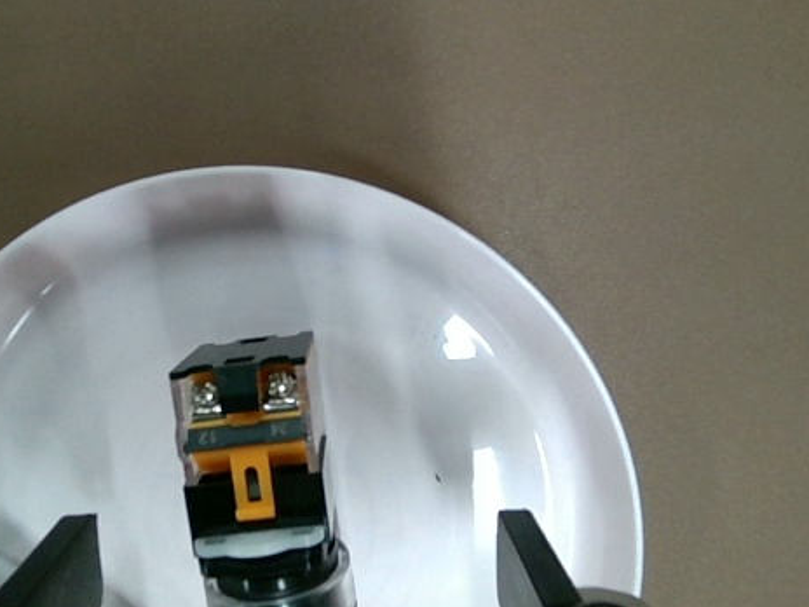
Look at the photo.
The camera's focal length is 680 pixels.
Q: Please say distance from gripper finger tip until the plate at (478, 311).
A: 6.8 centimetres
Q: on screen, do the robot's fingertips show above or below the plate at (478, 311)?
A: below
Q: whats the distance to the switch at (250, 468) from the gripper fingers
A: 3.3 centimetres
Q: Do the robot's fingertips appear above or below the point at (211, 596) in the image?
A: above
